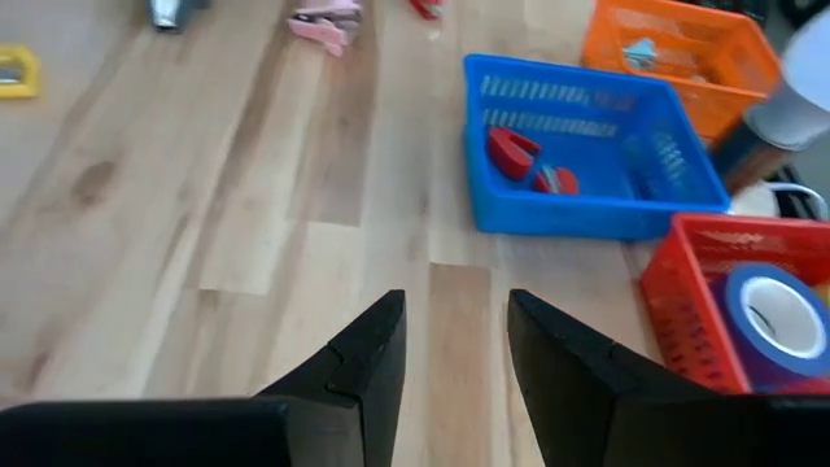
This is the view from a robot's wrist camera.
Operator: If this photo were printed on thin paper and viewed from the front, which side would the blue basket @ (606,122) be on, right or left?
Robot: Right.
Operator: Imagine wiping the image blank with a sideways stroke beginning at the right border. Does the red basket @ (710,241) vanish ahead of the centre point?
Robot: Yes.
